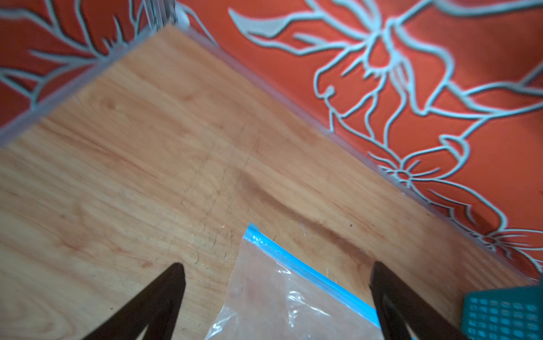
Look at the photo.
fingertip line-up move for the teal basket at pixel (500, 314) - right by 12 inches, down by 8 inches
the teal basket depth (from camera) - 10 inches
